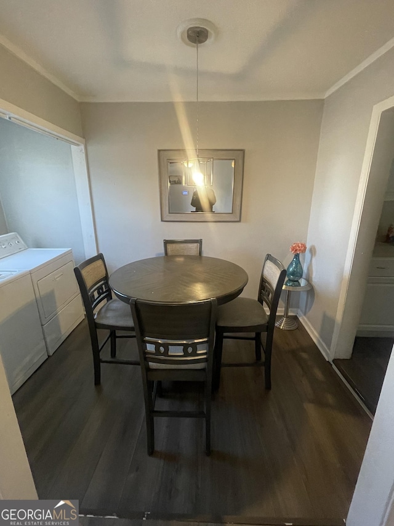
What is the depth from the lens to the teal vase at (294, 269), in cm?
257.6
